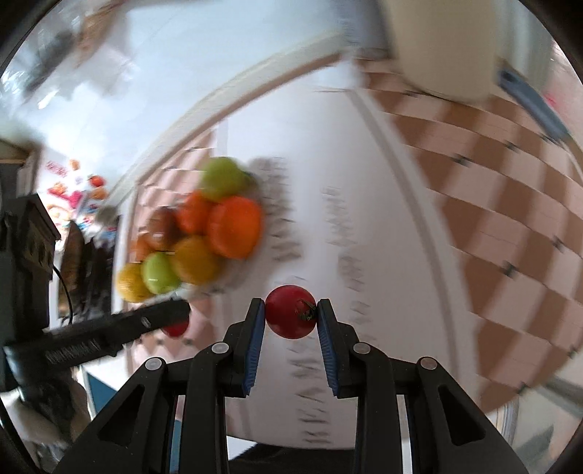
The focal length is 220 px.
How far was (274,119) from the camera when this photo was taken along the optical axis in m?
0.304

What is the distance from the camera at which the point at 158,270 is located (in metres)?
0.252

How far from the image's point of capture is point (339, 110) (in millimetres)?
254

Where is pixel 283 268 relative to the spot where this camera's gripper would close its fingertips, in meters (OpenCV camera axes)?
(-0.008, -0.015, 0.104)

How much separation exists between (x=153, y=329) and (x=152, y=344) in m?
0.278

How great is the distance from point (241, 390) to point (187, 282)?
0.190m

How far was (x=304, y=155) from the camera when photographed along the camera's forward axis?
25.9cm

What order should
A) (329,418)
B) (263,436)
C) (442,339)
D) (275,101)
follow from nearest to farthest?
(442,339) → (329,418) → (263,436) → (275,101)

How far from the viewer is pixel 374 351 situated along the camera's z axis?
0.072m

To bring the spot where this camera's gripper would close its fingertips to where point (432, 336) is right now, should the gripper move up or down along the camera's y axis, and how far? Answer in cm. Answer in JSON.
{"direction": "down", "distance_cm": 3.8}

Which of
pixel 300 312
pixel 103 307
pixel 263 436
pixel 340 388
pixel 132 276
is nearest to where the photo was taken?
pixel 340 388

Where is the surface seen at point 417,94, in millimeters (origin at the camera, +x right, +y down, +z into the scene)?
(166, -201, 207)

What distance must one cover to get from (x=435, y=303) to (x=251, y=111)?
39.1 cm

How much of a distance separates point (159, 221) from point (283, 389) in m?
0.254

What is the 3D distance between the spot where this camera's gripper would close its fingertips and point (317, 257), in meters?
0.098

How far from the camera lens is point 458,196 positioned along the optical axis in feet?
0.547

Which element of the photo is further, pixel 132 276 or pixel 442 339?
pixel 132 276

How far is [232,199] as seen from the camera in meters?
0.207

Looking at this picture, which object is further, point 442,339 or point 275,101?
point 275,101

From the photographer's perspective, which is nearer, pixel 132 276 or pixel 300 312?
pixel 300 312

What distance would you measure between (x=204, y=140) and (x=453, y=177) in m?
0.414

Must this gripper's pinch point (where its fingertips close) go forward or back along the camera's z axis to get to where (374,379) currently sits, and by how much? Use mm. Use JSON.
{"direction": "back", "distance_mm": 71}

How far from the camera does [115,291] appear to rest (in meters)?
0.431

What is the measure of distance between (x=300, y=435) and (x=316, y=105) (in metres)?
0.413

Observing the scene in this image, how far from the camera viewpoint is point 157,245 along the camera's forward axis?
26.6 centimetres

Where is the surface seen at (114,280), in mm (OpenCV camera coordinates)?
(-450, 84, 444)

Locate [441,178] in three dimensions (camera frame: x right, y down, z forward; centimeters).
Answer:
(15.0, -6.8, 17.8)
